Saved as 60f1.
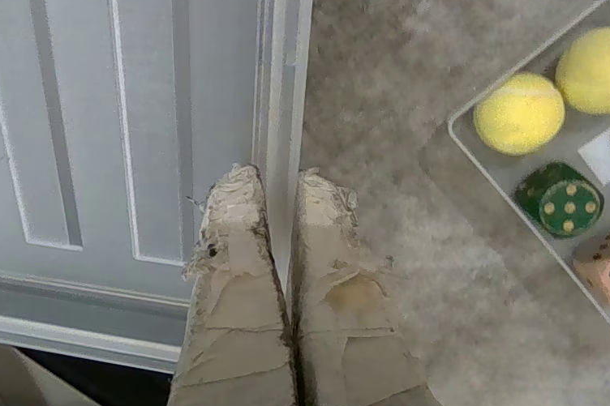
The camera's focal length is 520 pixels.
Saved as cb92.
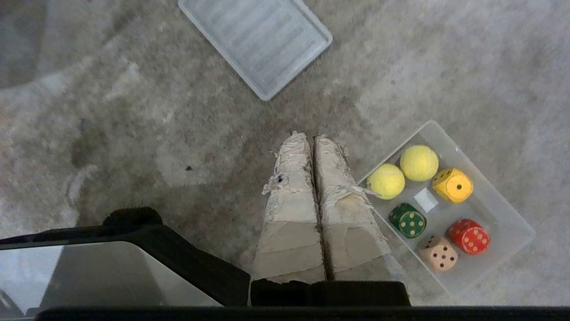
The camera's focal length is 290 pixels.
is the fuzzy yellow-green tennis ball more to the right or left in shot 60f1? Right.
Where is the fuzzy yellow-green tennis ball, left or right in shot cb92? Right.
